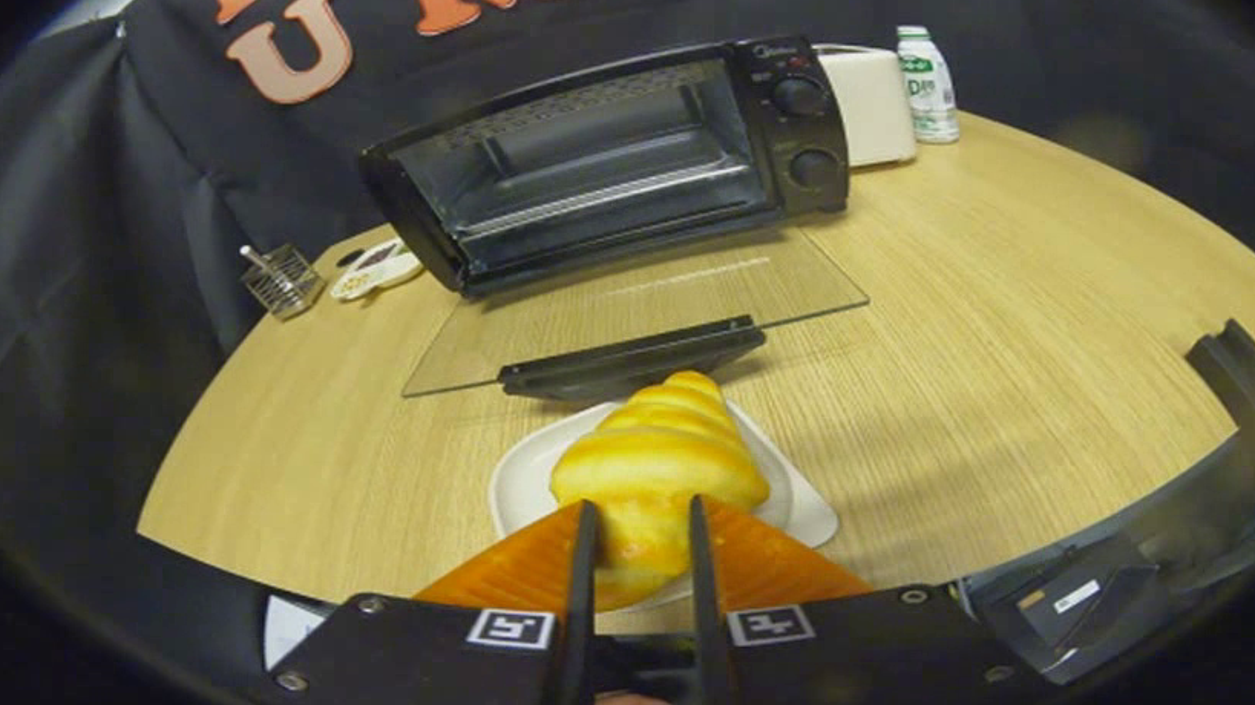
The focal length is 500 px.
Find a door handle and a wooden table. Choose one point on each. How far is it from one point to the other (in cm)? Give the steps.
Door handle: pixel (629, 357), depth ≈ 26.1 cm
Wooden table: pixel (1027, 276), depth ≈ 26.7 cm
Offset in the image plane ≈ 27.9 cm
Depth offset = 26.7 - 26.1 = 0.6 cm
Distance = √(offset in the image plane² + depth offset²) = √(27.9² + 0.6²) = 27.9 cm
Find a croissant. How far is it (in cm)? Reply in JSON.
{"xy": [659, 463], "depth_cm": 15.0}
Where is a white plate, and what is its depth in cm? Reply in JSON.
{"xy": [805, 506], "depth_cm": 19.7}
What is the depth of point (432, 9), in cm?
65.9
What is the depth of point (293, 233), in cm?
97.6
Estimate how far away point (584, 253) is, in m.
0.412
